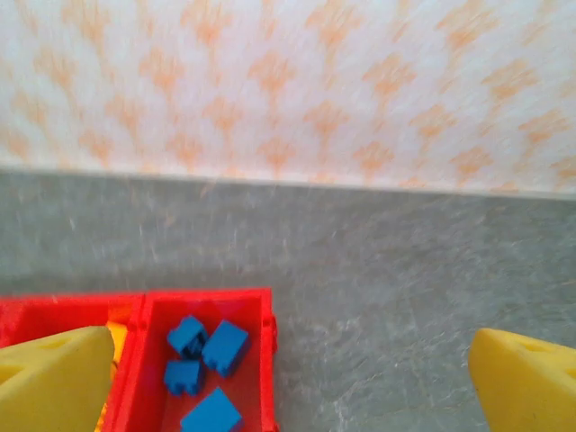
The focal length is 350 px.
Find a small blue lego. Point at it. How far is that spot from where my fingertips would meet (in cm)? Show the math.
Where the fingertips would meet: pixel (292, 345), depth ≈ 9.3 cm
Small blue lego: pixel (183, 375), depth ≈ 33.1 cm
Ahead = object depth − fingertip depth = 33.1 − 9.3 = 23.8 cm
Right of the fingertips ≈ -10.3 cm
Down from the fingertips ≈ 11.9 cm
Total distance = √(ahead² + right² + down²) = √(23.8² + (-10.3)² + 11.9²) = 28.5 cm
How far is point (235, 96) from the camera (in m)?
0.466
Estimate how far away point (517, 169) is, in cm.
51.2
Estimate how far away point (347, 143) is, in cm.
50.5
